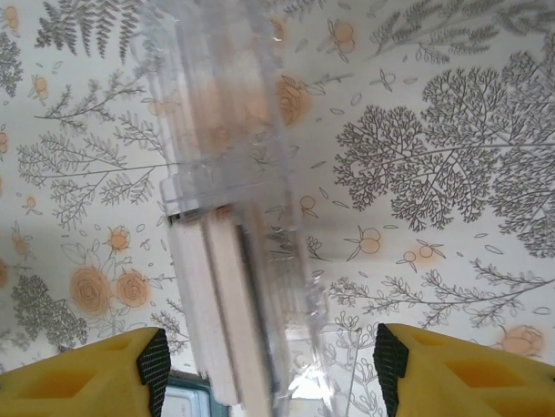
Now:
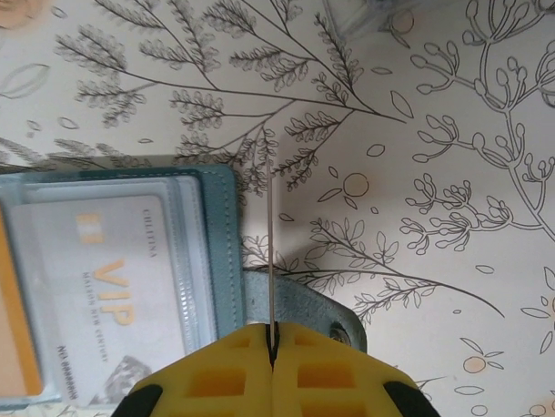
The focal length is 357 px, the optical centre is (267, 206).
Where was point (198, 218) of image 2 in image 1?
[207, 412]
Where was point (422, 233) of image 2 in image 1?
out of view
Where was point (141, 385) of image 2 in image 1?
on the gripper
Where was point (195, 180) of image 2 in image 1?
[206, 394]
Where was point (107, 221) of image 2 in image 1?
[166, 406]
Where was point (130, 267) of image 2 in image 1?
out of view
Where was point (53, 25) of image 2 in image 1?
[150, 308]
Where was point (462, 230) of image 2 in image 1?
out of view
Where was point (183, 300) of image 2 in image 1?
out of view
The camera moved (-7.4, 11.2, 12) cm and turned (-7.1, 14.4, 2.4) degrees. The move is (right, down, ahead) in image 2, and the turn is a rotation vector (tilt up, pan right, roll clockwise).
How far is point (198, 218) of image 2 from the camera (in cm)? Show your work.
Match in image 1: (207, 412)
Lens distortion: small
With the camera's turn undone = (207, 412) rotated by (7.1, -14.4, -2.4) degrees = (124, 373)
Shift in y = 373 - 218 = 155 px
Pixels from centre = 373 - 206 = 167 px
Depth = (focal length · move down - pixels from centre · move ahead) / shift = (357 · 11.2 - 167 · 12) / 155 = (3998.4 - 2004) / 155 = 1994.4 / 155 = 12.9 cm
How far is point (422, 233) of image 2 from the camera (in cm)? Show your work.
Match in image 1: out of view, so can't triangulate
Estimated depth ≈ 13.1 cm
